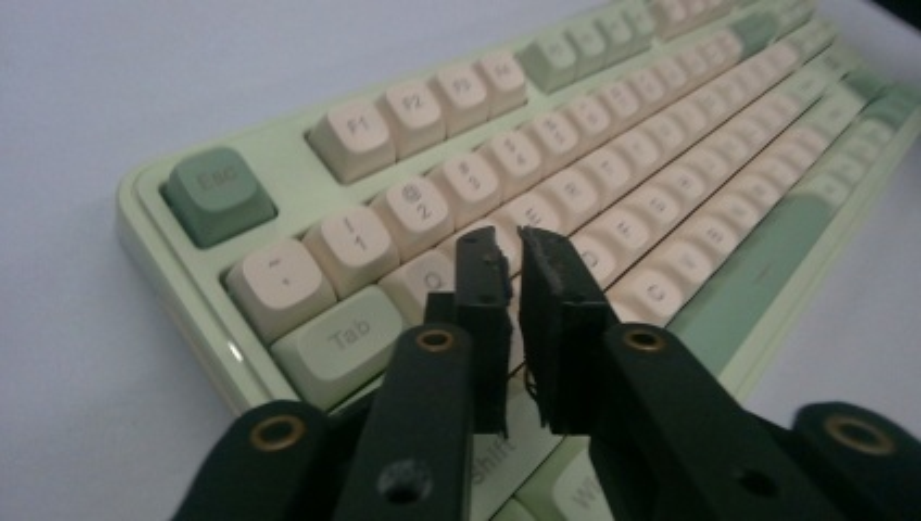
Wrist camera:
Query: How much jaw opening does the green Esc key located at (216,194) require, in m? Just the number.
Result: 0.02
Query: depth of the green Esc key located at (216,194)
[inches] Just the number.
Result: 4
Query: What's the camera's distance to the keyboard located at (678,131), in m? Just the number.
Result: 0.17
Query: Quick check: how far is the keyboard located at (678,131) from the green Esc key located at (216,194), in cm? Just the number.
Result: 16
